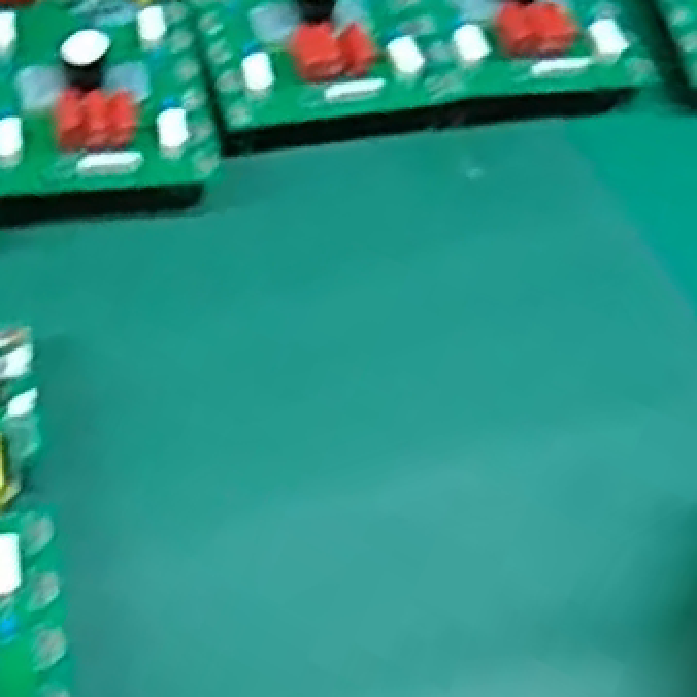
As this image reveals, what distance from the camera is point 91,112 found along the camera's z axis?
0.58 meters

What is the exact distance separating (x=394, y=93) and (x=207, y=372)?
188 millimetres

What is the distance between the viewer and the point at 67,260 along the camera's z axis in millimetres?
578

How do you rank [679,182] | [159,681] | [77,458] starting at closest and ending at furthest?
[159,681] < [77,458] < [679,182]

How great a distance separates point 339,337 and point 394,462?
0.07 meters

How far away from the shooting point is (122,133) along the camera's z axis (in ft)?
1.90

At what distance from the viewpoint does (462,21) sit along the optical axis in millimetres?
675

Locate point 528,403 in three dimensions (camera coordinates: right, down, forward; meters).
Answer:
(0.082, 0.024, 0.585)

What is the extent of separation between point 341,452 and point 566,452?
0.10m

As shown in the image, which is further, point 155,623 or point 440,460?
point 440,460

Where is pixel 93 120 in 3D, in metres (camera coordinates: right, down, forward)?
(-0.124, -0.111, 0.576)

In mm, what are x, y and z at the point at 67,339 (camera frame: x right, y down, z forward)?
(-132, -4, 561)

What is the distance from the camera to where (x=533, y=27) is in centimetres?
66.0

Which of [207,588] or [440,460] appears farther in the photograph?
[440,460]

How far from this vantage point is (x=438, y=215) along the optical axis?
617 mm

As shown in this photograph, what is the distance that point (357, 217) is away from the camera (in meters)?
0.61

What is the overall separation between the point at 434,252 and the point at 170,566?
20.4 centimetres

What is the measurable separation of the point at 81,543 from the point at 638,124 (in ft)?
1.29

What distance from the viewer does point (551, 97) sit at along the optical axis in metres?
0.68

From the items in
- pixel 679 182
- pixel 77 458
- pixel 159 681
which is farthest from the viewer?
pixel 679 182

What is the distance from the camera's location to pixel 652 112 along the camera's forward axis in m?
0.71

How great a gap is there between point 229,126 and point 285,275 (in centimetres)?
8.4
